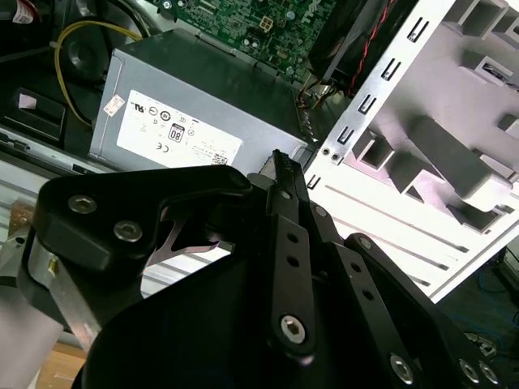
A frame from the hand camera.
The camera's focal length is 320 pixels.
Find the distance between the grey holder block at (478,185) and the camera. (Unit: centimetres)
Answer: approximately 24 cm
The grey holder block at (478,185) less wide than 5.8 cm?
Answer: yes
